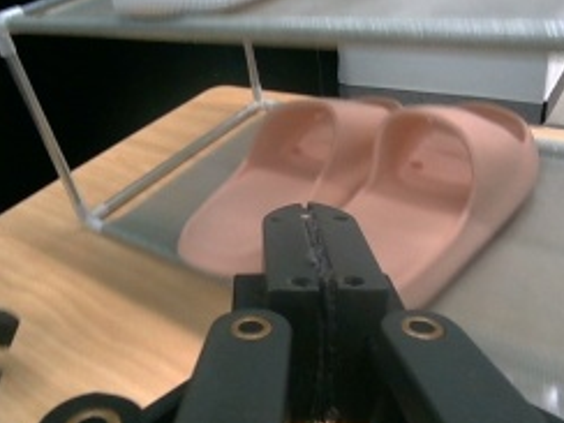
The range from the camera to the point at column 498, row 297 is 31.3 cm.
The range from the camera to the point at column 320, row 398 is 8.0 cm.
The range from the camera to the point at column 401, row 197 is 36.7 cm.
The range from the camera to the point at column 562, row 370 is 26.7 cm.
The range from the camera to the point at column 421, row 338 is 7.0 cm.
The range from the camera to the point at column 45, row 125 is 40.5 cm.
